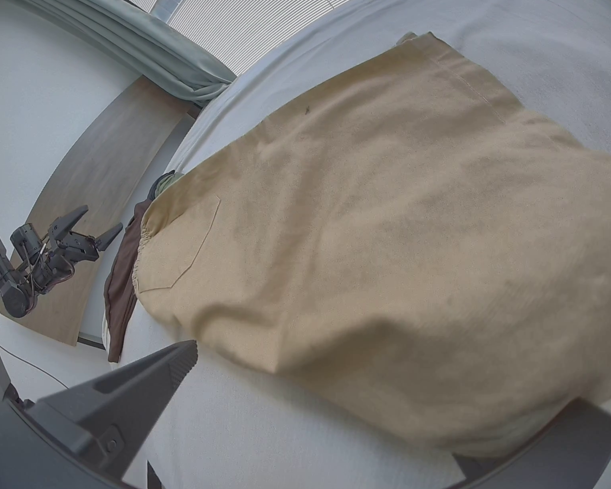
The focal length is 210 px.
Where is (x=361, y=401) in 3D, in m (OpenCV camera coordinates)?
(0.024, 0.063, 0.070)

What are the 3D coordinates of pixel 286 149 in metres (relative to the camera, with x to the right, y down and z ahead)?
(-0.015, -0.077, 0.156)

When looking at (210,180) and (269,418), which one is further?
(210,180)

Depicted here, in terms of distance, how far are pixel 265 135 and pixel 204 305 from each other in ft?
0.56

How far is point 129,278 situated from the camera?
38.3cm

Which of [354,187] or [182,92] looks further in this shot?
[182,92]

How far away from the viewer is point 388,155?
0.395 ft

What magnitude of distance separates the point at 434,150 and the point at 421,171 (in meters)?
0.02

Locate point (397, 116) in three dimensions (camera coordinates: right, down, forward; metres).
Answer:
(0.067, -0.091, 0.126)

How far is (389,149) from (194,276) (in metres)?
0.17

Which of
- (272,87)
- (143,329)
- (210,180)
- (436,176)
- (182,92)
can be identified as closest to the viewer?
(436,176)

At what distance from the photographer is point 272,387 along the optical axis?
10.7cm

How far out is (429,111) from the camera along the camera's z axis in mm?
112

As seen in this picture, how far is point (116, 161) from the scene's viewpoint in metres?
0.72

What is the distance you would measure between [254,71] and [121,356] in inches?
41.05

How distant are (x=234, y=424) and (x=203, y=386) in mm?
49

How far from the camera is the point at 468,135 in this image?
3.57 inches

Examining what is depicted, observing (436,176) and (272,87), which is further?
(272,87)

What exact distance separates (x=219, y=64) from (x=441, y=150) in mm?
1400

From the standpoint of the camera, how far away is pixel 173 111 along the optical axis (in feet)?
3.15

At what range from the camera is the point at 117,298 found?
40.6cm

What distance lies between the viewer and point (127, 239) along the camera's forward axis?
17.69 inches

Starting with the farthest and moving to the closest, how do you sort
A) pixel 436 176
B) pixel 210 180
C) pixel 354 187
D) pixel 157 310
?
1. pixel 210 180
2. pixel 157 310
3. pixel 354 187
4. pixel 436 176
